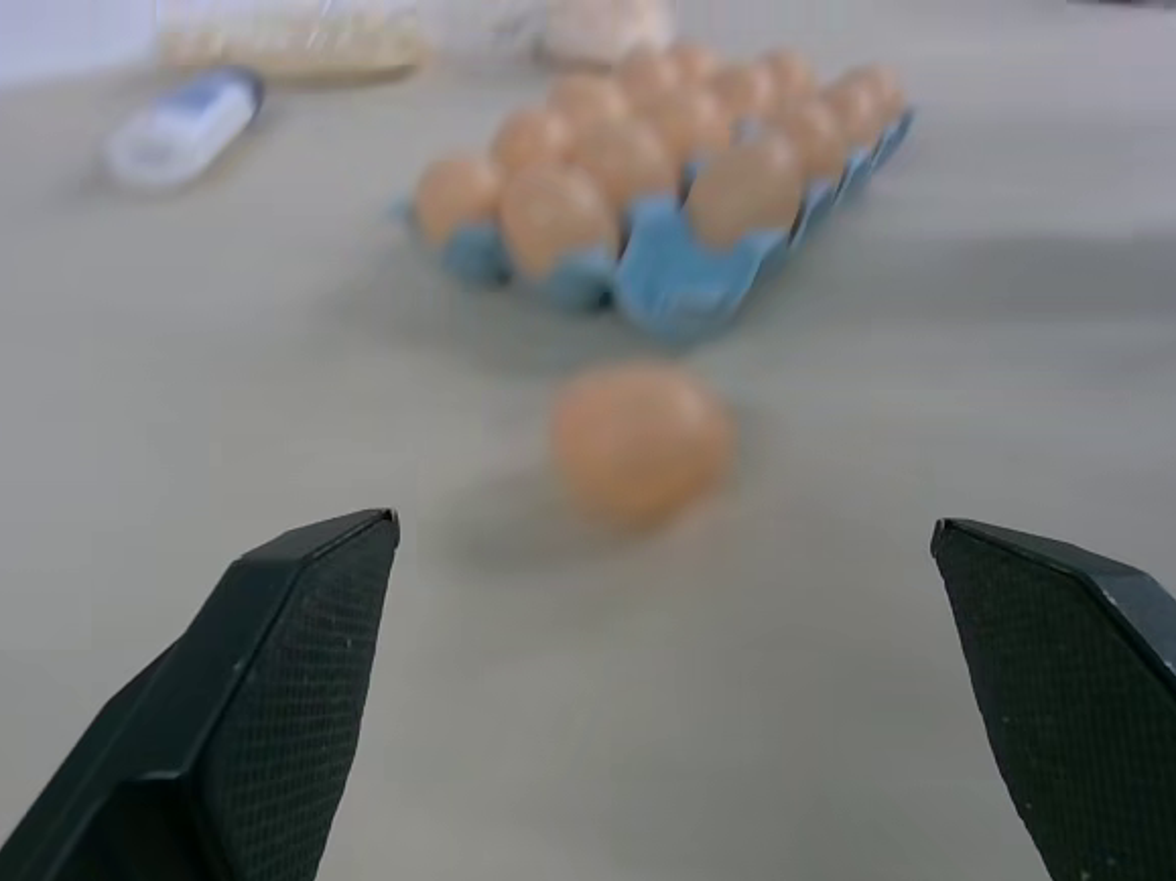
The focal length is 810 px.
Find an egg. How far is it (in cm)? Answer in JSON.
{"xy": [555, 214], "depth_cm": 26.9}
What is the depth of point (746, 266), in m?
0.272
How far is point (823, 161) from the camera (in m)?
0.316
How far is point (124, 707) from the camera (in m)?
0.061
